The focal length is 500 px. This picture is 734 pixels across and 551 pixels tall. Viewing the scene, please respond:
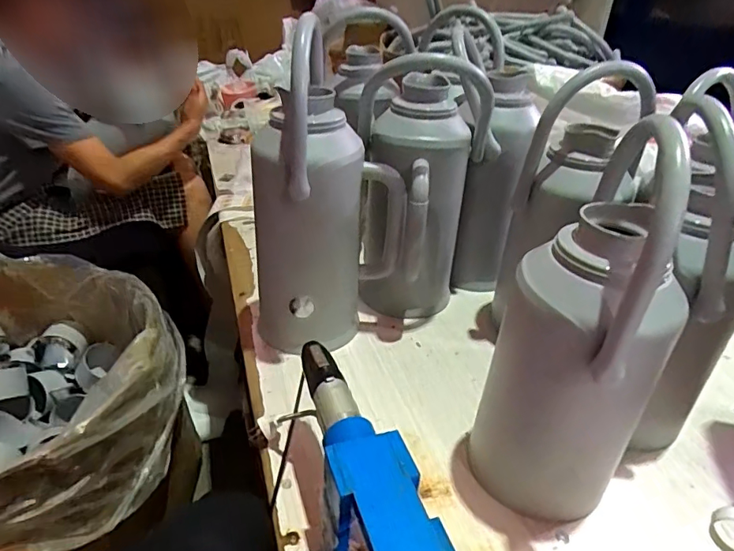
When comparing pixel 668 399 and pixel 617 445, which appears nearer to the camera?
pixel 617 445

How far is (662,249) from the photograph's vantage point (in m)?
0.37

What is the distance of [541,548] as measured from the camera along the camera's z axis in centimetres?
54.9

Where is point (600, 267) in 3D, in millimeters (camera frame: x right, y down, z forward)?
(202, -7, 432)

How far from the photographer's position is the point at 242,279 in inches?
42.86

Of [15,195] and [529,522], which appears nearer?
[529,522]

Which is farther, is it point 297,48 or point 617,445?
point 297,48

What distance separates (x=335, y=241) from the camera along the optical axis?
70.9 cm

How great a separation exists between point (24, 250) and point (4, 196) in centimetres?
13.3

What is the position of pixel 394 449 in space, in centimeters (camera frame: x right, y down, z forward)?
(2.4, 15.1, 43.1)

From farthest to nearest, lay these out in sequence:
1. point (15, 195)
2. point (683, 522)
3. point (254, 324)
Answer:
point (15, 195) → point (254, 324) → point (683, 522)

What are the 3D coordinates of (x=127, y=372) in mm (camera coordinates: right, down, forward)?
(-414, 167, 860)

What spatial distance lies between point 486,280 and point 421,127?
348 millimetres

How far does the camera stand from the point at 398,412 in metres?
0.71

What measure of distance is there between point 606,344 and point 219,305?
117.0 cm

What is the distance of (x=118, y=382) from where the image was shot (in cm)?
85.2

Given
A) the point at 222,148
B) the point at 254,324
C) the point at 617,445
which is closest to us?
the point at 617,445

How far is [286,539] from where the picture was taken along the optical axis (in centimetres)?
53.9

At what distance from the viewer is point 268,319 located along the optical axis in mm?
792

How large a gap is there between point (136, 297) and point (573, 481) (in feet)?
2.93

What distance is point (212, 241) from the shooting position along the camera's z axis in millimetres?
1196

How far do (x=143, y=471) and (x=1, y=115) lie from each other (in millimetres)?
785

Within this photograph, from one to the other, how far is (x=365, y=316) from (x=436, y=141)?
328mm
